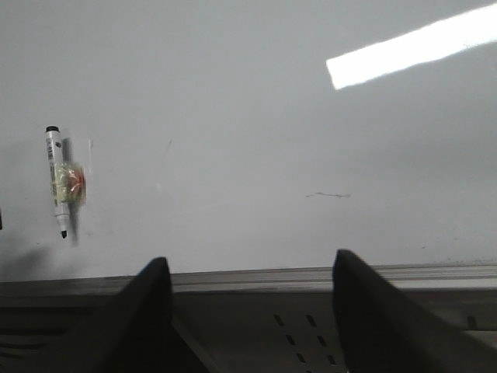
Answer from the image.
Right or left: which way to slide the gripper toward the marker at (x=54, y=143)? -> left
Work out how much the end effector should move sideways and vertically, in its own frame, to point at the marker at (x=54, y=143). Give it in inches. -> left 8.8; down 1.8
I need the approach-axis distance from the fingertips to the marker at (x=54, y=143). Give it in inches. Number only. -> 13.2
